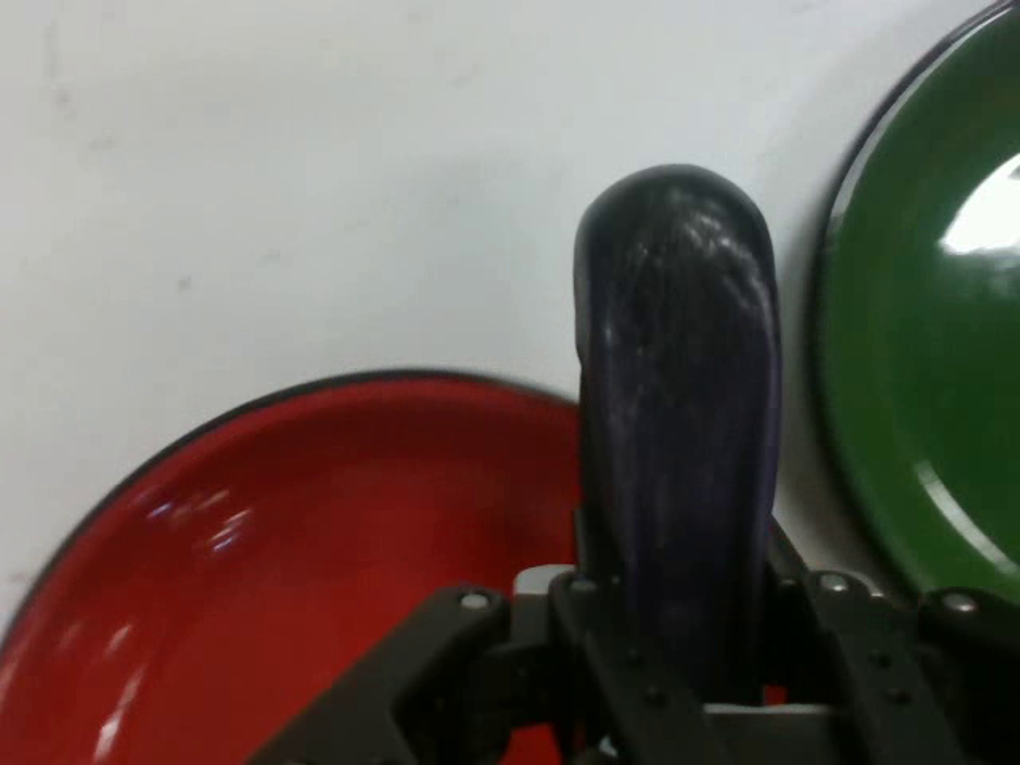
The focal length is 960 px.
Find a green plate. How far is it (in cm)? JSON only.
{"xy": [926, 349], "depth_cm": 27.9}
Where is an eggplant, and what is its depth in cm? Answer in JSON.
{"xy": [679, 415], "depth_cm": 15.1}
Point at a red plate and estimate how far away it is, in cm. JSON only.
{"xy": [286, 542], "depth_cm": 29.2}
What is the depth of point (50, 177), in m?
0.331
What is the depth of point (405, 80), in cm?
32.5
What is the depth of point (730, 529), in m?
0.153
